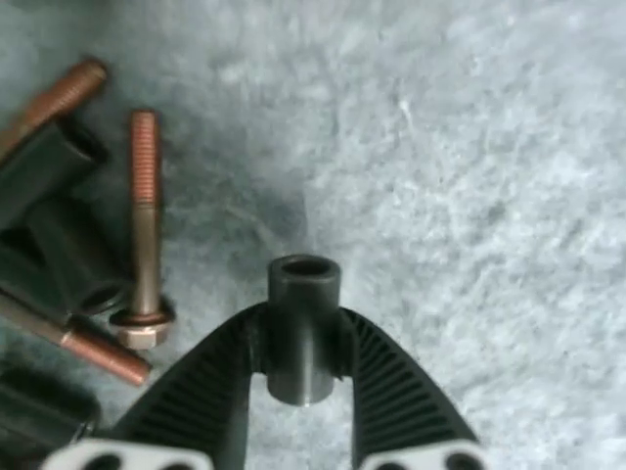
What's the length of the vector from the spot at (469, 227) to the spot at (435, 362)?
A: 151 millimeters
B: 84 millimeters
C: 47 millimeters
Answer: C: 47 millimeters
What's the range from the camera to the spot at (555, 275)?
A: 30 millimeters
B: 65 millimeters
C: 140 millimeters
Answer: C: 140 millimeters
What's the distance from my viewpoint to the spot at (38, 298)?
A: 137 millimeters
B: 291 millimeters
Answer: A: 137 millimeters
Straight-line distance, the spot at (514, 219) to the spot at (38, 298)?
A: 150 millimeters
B: 214 millimeters
Answer: A: 150 millimeters
Find the depth of the spot at (469, 227).
A: 216 millimeters
B: 337 millimeters
C: 526 millimeters
D: 138 millimeters
Answer: D: 138 millimeters
How far are the spot at (555, 275) and the spot at (539, 211) from each other? Give it in mm.
Answer: 21 millimeters
Tell me how far into the scene the spot at (514, 219) sits, measured from the camera.
A: 278 millimeters
B: 137 millimeters
C: 564 millimeters
D: 1145 millimeters
Answer: B: 137 millimeters
